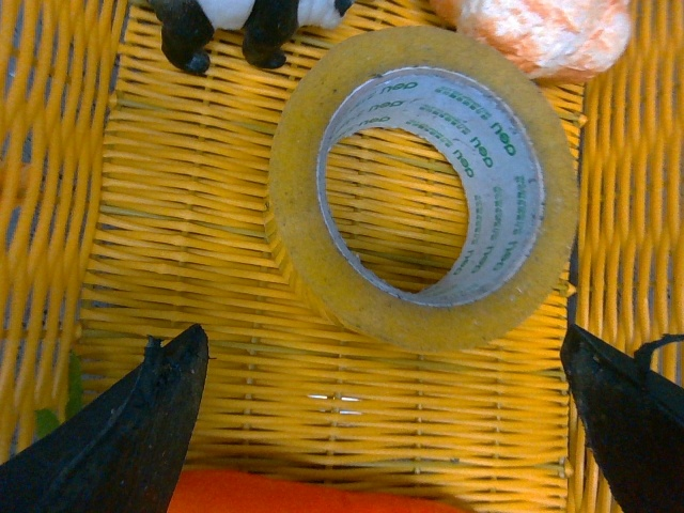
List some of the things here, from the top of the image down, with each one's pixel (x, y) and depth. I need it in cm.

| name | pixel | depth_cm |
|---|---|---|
| panda toy | [188, 26] | 14.9 |
| orange white crumpled object | [575, 41] | 16.6 |
| clear tape roll | [508, 146] | 15.9 |

